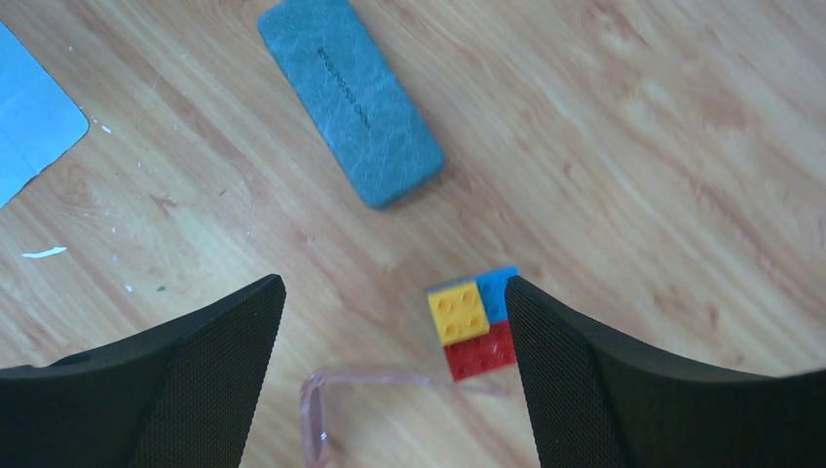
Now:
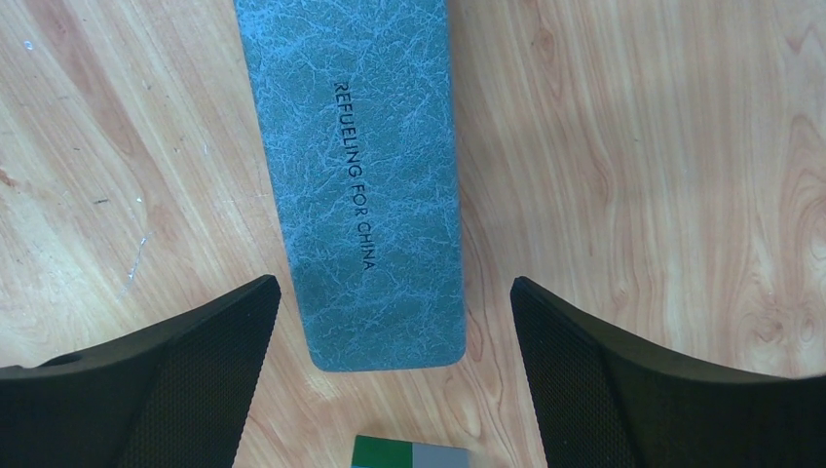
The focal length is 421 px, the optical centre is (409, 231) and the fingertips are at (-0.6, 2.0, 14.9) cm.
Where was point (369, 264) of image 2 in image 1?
[368, 125]
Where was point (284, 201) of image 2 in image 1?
[315, 113]
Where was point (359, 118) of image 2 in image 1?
[333, 59]
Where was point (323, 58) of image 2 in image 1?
[308, 43]
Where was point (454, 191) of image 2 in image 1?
[391, 71]
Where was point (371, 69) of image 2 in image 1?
[330, 38]
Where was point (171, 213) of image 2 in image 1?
[261, 181]
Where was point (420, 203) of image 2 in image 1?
[378, 83]
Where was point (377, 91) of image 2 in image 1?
[336, 46]
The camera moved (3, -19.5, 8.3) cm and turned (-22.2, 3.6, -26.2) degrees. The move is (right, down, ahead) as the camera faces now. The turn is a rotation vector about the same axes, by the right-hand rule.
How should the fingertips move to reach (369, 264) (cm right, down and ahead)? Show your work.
Match in image 1: (368, 125)
Lens distortion: small
With the camera's turn undone = (368, 125) rotated by (22.2, -3.6, 26.2) degrees = (435, -90)
Parallax in y = -90 - 264 = -354 px
Pixels from centre = -90 - 231 = -321 px
Depth = (focal length * move down - pixels from centre * move ahead) / parallax = (421 * (-19.5) - (-321) * 8.3) / (-354) = (-8209.5 - (-2664.3)) / (-354) = -5545.2 / (-354) = 15.7 cm
Right of the camera = (x - centre x) * depth / focal length = (369 - 409) * 15.7 / 421 = -1.5 cm
Down from the camera = (y - centre y) * depth / focal length = (264 - 231) * 15.7 / 421 = 1.2 cm
Offset = (right, down, depth) - fingertips = (-1.5, 1.2, 15.7) - (-0.6, 2.0, 14.9) = (-0.9, -0.8, 0.8) cm
If I closed now, would that point be between the fingertips? maybe
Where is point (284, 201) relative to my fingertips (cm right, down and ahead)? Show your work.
Match in image 1: (315, 113)
Lens distortion: small
With the camera's turn undone = (315, 113) rotated by (22.2, -3.6, 26.2) degrees = (383, -142)
Parallax in y = -142 - 201 = -343 px
Pixels from centre = -142 - 231 = -373 px
Depth = (focal length * move down - pixels from centre * move ahead) / parallax = (421 * (-19.5) - (-373) * 8.3) / (-343) = (-8209.5 - (-3095.9)) / (-343) = -5113.6 / (-343) = 14.9 cm
Right of the camera = (x - centre x) * depth / focal length = (284 - 409) * 14.9 / 421 = -4.4 cm
Down from the camera = (y - centre y) * depth / focal length = (201 - 231) * 14.9 / 421 = -1.1 cm
Offset = (right, down, depth) - fingertips = (-4.4, -1.1, 14.9) - (-0.6, 2.0, 14.9) = (-3.8, -3.1, 0.0) cm
If I closed now, would that point be between the fingertips? no
